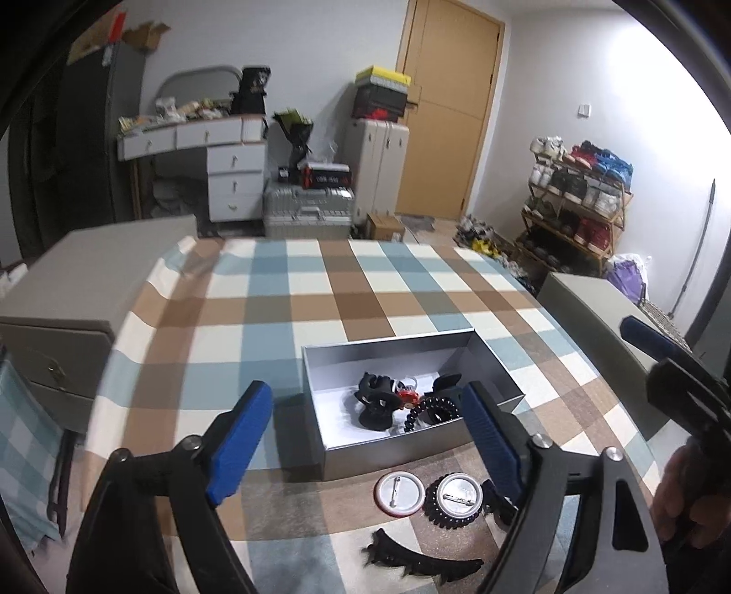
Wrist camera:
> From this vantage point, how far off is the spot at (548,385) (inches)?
12.5 in
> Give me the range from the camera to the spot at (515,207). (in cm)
189.2 cm
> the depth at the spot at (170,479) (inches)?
1.9 in
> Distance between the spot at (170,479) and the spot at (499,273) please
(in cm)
65.1 cm
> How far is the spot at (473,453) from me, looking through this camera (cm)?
23.3 cm
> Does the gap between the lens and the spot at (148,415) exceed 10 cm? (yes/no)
Yes
